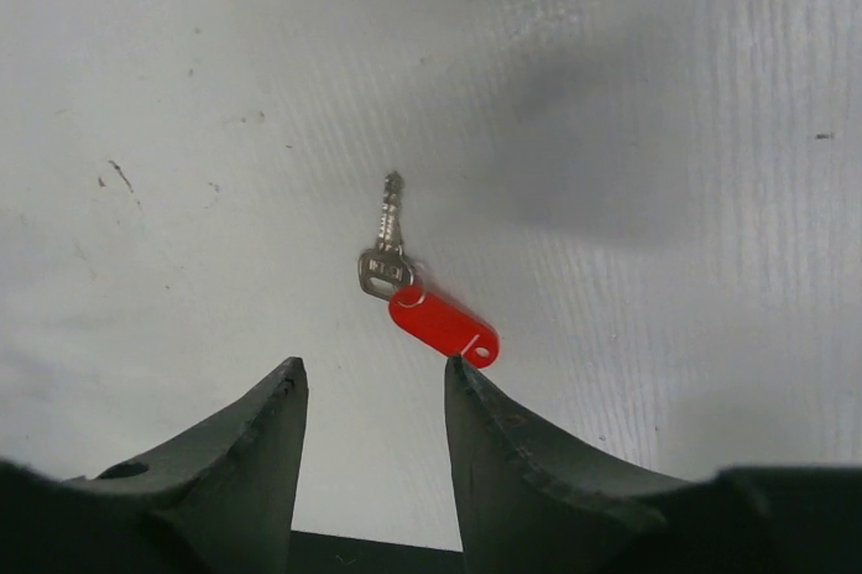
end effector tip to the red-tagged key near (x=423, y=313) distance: 0.070 m
